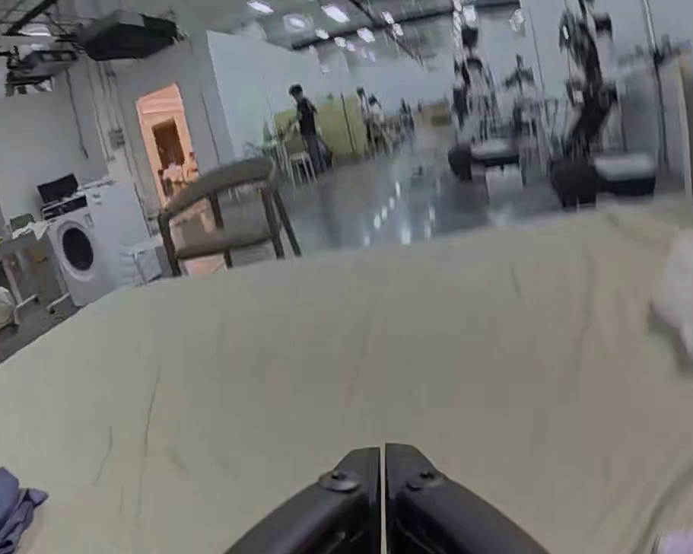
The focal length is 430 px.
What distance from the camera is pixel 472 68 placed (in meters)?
3.751

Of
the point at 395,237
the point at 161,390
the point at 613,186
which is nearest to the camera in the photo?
the point at 161,390

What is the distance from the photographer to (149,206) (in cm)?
802.1

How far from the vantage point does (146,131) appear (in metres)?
7.655

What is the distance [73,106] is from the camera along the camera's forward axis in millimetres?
7137

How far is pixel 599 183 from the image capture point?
2.306 metres

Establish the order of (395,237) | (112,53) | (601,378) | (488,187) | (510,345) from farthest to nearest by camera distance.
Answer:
(112,53) → (488,187) → (395,237) → (510,345) → (601,378)

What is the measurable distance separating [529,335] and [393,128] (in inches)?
297.13

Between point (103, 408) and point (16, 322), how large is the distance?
1553 millimetres

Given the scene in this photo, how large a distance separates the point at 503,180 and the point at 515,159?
570 mm

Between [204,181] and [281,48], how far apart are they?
676.4 centimetres

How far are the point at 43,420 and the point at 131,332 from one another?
0.362 meters

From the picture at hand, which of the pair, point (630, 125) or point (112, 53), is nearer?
point (630, 125)

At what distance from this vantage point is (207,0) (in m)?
7.151

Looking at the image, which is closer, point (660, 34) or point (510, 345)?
point (510, 345)

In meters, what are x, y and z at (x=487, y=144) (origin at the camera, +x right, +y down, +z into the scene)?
(1.381, -1.303, 3.972)

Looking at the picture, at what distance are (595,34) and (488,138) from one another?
7.102 ft

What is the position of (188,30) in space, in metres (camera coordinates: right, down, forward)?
(-3.121, -4.633, 7.089)

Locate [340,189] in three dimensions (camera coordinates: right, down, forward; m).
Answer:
(-0.089, -1.156, 5.682)

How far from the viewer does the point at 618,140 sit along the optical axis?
3.784 meters

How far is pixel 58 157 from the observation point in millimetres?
6979

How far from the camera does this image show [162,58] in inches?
279.63

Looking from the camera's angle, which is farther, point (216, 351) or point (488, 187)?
point (488, 187)
